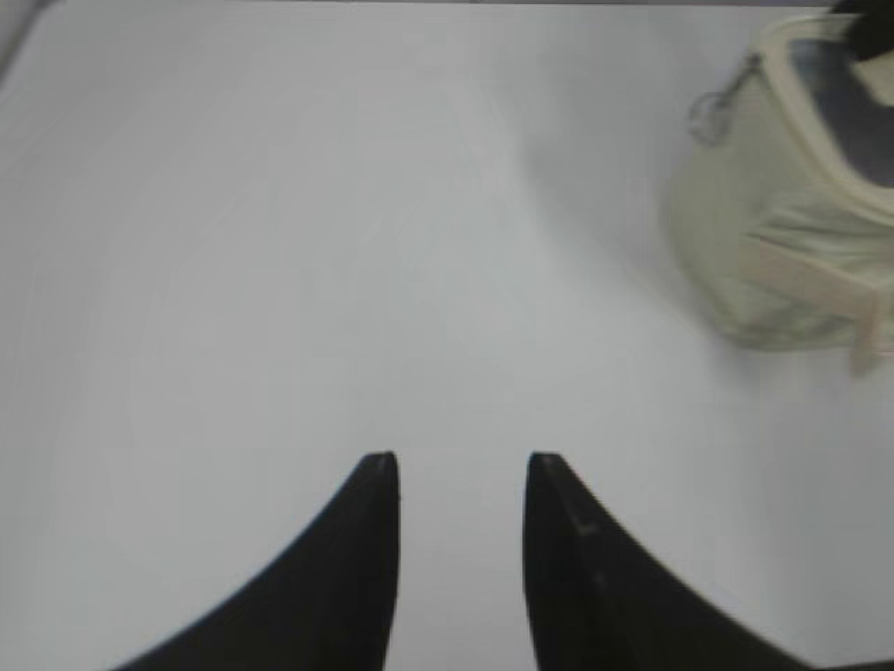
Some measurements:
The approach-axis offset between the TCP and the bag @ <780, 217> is 0.253 metres.
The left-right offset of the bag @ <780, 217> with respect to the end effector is 0.168 metres right.
